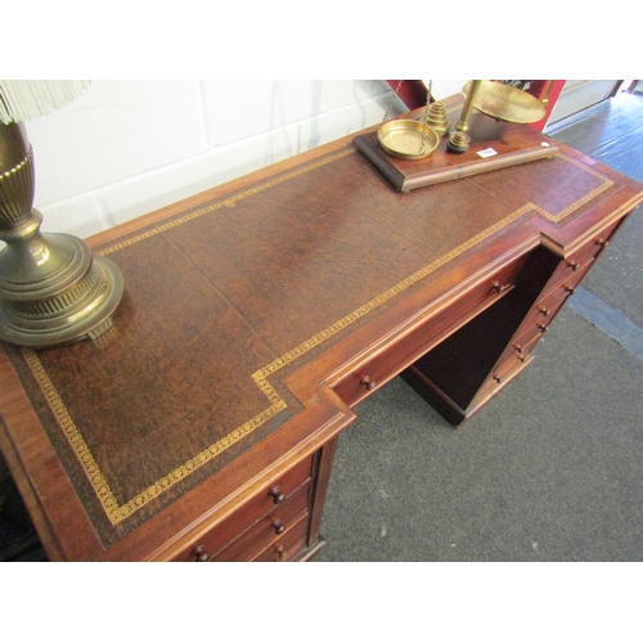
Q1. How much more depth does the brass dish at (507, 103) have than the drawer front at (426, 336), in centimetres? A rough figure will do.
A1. That's about 26cm.

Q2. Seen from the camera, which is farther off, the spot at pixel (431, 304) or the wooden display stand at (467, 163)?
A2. The wooden display stand at (467, 163), it's more distant.

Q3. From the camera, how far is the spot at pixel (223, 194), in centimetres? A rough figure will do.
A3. Depth: 118cm.

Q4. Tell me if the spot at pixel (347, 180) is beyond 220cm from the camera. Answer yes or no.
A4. no

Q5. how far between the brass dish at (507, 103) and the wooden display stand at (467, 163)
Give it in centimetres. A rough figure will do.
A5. Roughly 23cm.

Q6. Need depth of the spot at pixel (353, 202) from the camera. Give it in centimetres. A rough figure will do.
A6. 119cm or so.

